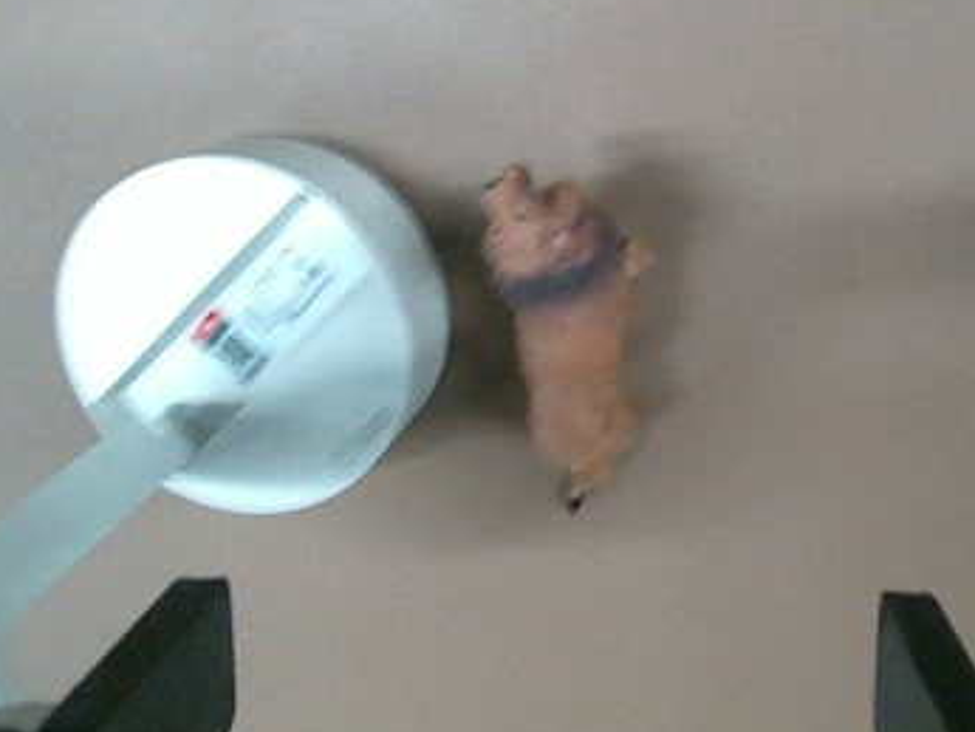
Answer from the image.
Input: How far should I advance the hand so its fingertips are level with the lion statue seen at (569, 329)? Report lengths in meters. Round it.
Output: 0.13
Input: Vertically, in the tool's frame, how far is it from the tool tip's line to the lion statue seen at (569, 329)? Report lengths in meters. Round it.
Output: up: 0.03
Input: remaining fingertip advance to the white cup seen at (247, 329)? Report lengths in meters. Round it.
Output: 0.19
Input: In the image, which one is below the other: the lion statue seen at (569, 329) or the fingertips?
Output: the fingertips
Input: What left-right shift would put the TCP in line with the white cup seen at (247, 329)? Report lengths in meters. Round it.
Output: left: 0.11
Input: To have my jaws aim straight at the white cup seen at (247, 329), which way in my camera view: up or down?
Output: up
